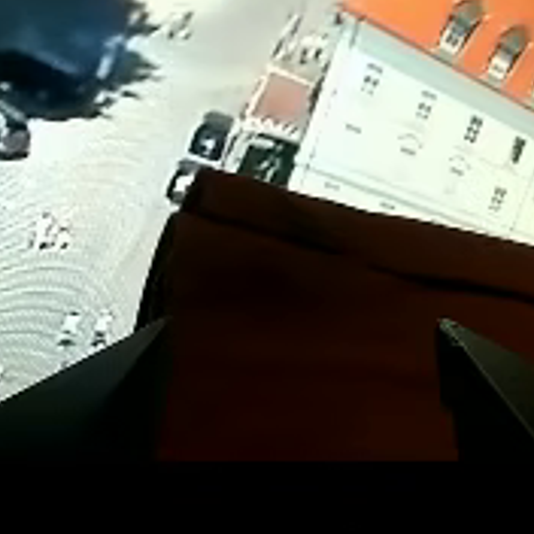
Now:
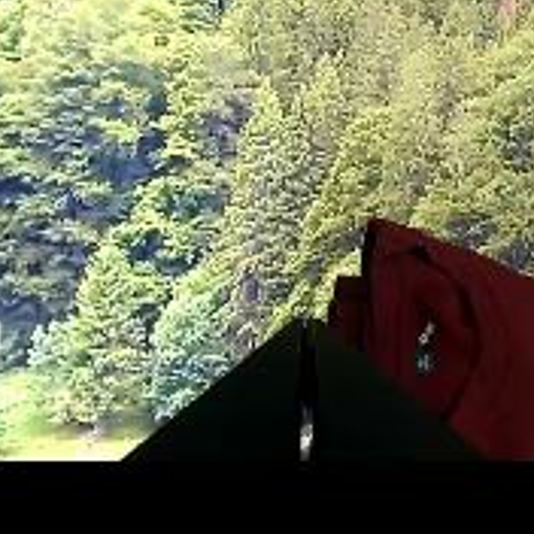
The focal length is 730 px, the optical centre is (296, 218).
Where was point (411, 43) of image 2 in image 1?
out of view
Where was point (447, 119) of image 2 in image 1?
out of view
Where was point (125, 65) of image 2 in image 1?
out of view
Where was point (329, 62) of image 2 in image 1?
out of view
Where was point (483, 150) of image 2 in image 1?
out of view
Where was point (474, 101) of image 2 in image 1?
out of view
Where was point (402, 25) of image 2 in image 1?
out of view
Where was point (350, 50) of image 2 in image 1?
out of view
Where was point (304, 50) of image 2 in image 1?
out of view
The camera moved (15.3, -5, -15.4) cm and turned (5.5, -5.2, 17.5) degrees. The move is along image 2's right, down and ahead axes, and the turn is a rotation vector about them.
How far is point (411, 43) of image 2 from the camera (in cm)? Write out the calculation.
Same point in image 1: out of view, so can't triangulate
Depth ≈ 49.7 cm
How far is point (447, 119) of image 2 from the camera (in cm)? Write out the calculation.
Same point in image 1: out of view, so can't triangulate
Depth ≈ 51.2 cm
